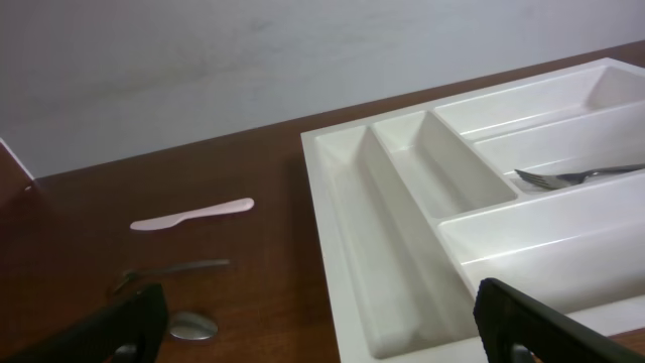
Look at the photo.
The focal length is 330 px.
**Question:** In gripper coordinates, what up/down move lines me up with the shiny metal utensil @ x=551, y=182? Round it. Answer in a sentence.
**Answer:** The up/down offset of the shiny metal utensil @ x=551, y=182 from the tool axis, in the tool frame, is 0.08 m down.

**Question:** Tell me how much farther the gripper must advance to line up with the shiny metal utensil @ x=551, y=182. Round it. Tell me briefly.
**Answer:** 0.24 m forward.

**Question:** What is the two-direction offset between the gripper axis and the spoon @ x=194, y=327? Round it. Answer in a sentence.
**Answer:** Shift 0.11 m to the left and 0.16 m down.

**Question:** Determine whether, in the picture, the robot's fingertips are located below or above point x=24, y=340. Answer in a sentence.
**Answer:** In the picture, the robot's fingertips are above point x=24, y=340.

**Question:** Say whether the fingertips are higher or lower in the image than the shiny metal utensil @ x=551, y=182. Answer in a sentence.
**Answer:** The fingertips are lower in the image.

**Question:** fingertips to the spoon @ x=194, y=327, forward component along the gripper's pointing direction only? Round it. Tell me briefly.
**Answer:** Still 0.13 m.

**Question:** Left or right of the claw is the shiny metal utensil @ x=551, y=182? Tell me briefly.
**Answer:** Right, that's it.

